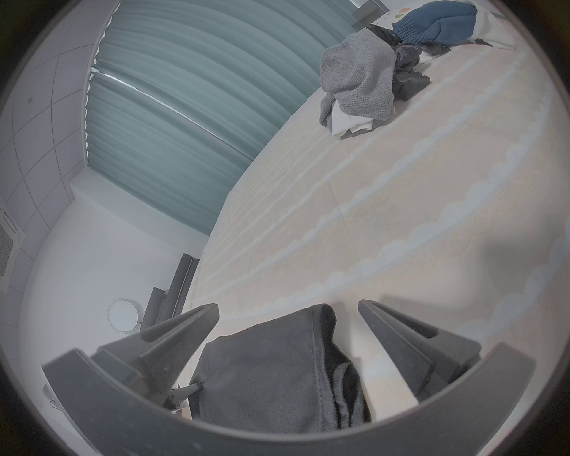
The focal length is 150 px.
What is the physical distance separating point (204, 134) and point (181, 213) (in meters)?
1.343

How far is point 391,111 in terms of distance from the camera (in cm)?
15.0

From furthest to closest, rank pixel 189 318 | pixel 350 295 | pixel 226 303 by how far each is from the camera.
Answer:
1. pixel 226 303
2. pixel 350 295
3. pixel 189 318

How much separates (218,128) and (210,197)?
913 mm

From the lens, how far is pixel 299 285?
0.567 feet

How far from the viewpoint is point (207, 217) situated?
85.42 inches

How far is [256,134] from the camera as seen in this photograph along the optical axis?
1.286 m

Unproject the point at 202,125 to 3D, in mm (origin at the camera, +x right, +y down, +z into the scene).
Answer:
(-788, -983, 1194)

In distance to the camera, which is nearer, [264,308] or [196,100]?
[264,308]

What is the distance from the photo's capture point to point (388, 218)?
0.122 meters

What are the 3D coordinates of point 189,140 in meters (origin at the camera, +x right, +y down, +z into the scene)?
(-0.978, -0.903, 1.298)

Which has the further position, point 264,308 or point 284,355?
point 264,308

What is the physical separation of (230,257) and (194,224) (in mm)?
2269

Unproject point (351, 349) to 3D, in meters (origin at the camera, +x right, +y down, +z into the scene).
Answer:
(0.052, 0.093, 0.094)

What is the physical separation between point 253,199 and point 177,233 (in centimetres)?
224.6

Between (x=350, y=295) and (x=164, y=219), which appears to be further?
(x=164, y=219)

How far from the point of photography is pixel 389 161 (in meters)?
0.144

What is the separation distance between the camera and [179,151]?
1.379 m

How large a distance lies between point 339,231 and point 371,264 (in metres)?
0.055

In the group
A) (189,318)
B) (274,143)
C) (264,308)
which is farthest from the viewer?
(274,143)

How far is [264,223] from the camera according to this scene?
34.5cm

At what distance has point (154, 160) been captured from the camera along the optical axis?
1.413 metres

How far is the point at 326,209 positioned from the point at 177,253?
2.596 m
